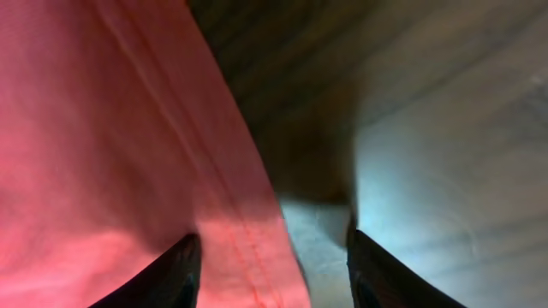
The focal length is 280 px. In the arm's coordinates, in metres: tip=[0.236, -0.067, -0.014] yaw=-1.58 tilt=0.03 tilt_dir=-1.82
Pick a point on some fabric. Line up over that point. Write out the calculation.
Fabric: at (132, 171)
Spot straight below the gripper: (270, 252)
Offset right in the picture ≈ -0.040 m
Offset up in the picture ≈ 0.033 m
Picture right, in the arm's axes = (cos(yaw), sin(yaw)) = (cos(-1.58), sin(-1.58)) = (-0.009, -1.000)
Picture up, in the arm's axes = (-sin(yaw), cos(yaw)) = (1.000, -0.009)
Move = offset right × picture right + offset up × picture up = -0.040 × (-0.009, -1.000) + 0.033 × (1.000, -0.009) = (0.033, 0.040) m
Target = tip + move = (0.236, -0.067) + (0.033, 0.040) = (0.269, -0.027) m
Distance to move = √(0.033² + 0.040²) = 0.052 m
Lined up to begin with (within 0.02 m)? 0.052 ≥ 0.02, so no
